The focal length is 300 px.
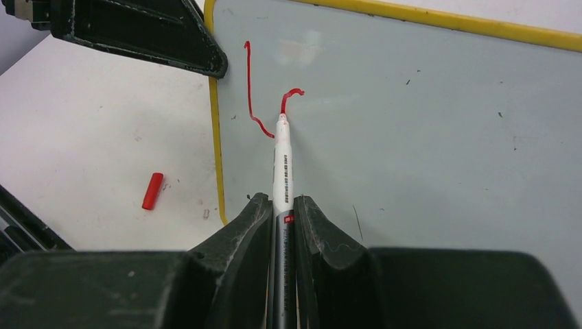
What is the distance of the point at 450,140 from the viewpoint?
15.6cm

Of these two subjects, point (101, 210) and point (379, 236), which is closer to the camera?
point (379, 236)

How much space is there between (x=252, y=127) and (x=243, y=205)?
0.078 metres

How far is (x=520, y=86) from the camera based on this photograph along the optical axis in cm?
13.0

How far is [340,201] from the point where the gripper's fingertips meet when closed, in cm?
7.2

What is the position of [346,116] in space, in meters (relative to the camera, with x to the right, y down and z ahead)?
(0.033, -0.028, 0.172)

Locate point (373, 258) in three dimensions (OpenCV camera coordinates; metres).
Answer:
(0.009, 0.010, 0.032)

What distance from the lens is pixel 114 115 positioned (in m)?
0.393

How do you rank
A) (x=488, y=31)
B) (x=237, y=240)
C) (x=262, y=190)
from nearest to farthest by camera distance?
(x=237, y=240) < (x=488, y=31) < (x=262, y=190)

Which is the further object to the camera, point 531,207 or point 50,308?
point 531,207

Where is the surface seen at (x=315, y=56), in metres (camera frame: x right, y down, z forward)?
(0.014, -0.058, 0.161)

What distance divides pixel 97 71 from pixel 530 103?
50.6cm

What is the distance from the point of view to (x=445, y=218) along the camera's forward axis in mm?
182

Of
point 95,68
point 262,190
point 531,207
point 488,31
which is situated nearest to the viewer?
point 488,31

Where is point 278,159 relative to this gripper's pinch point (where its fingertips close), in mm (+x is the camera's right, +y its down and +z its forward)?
(-2, -21, 1)

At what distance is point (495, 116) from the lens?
0.462ft

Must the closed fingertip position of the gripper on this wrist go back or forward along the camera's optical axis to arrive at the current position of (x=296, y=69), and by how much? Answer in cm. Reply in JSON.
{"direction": "forward", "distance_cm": 2.0}

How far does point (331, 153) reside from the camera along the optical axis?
191 millimetres

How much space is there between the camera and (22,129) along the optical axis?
402mm

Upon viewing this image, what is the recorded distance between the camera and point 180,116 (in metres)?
0.380

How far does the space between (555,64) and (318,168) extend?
0.128 meters

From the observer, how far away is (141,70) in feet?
1.392

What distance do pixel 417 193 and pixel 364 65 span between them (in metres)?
0.084

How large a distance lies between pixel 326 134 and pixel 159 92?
0.998ft

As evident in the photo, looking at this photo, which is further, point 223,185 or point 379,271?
point 223,185

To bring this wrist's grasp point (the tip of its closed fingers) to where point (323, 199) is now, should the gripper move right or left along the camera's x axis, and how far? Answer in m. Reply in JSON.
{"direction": "right", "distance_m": 0.028}

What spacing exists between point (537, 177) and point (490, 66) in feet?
0.208
